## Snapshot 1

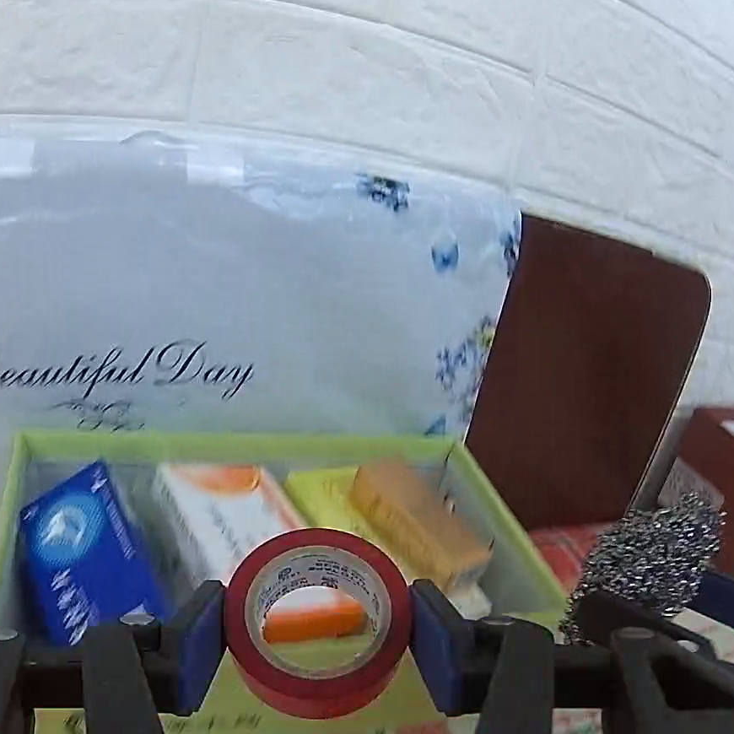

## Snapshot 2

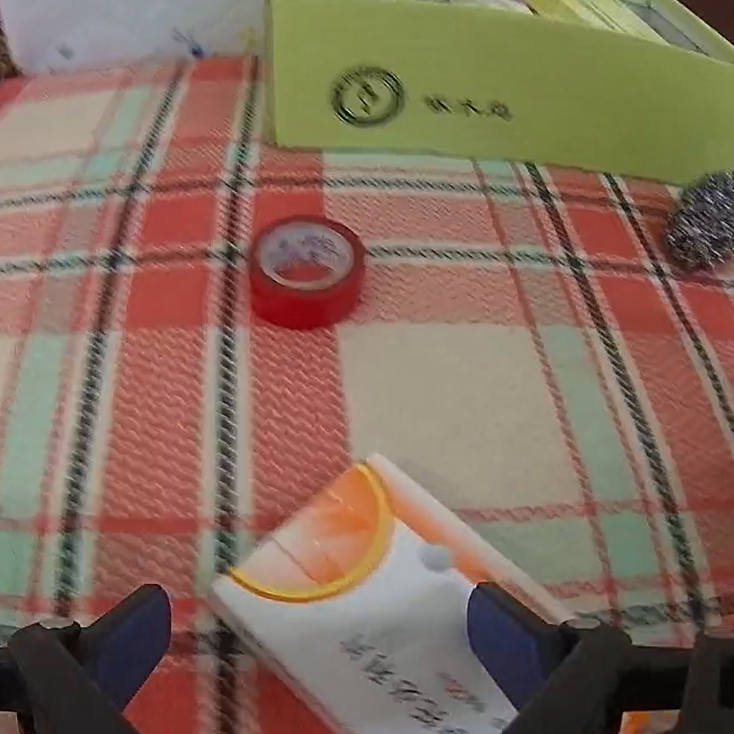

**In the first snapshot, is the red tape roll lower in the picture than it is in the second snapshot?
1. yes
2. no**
1

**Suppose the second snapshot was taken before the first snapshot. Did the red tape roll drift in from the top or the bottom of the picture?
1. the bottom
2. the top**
2

